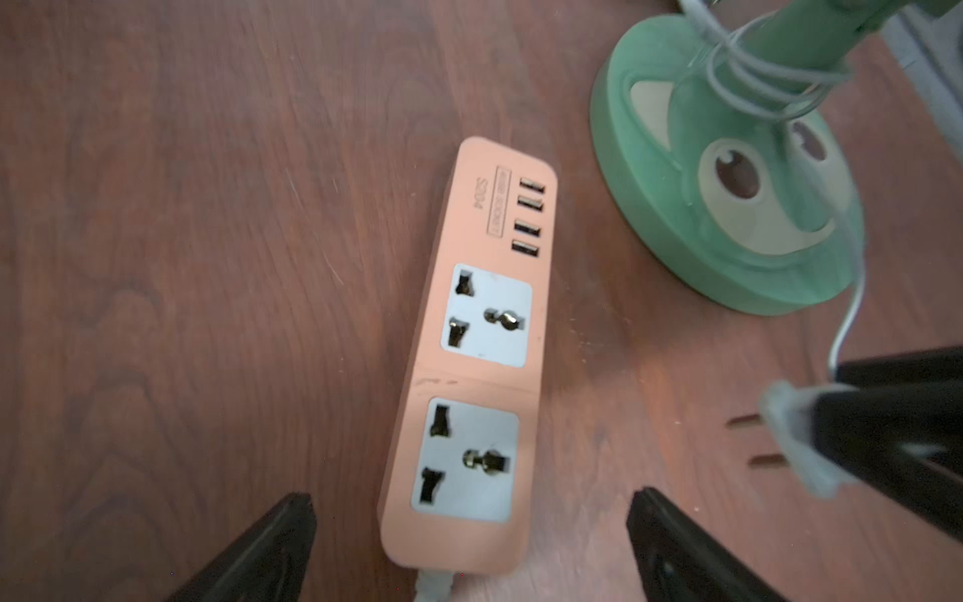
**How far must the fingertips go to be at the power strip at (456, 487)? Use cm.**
1.4 centimetres

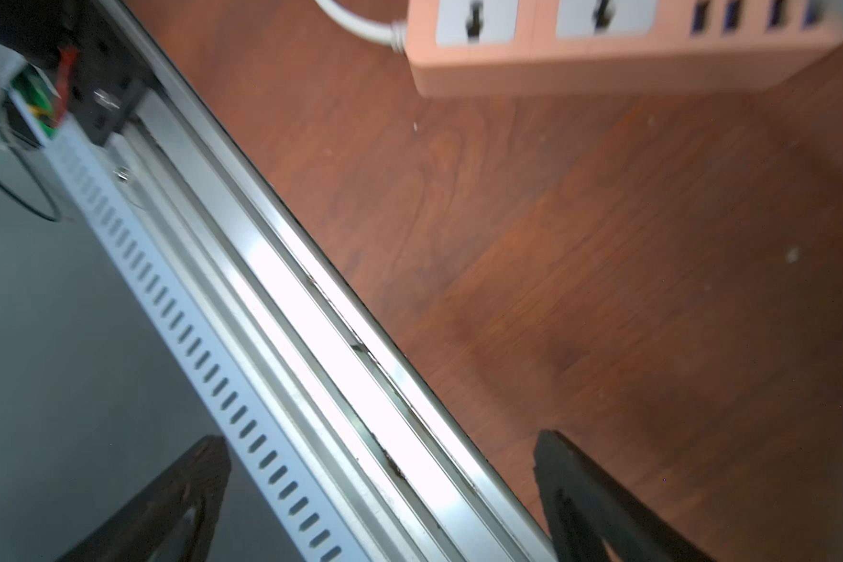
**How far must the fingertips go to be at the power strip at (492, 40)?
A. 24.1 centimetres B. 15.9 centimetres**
B

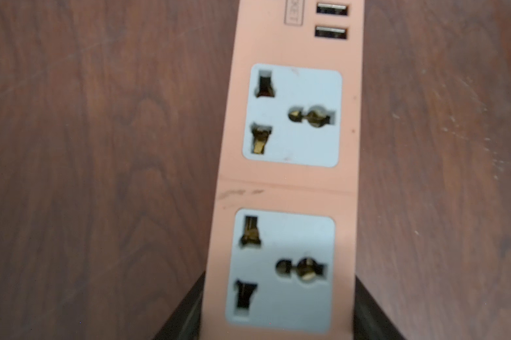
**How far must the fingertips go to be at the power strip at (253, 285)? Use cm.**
2.8 centimetres

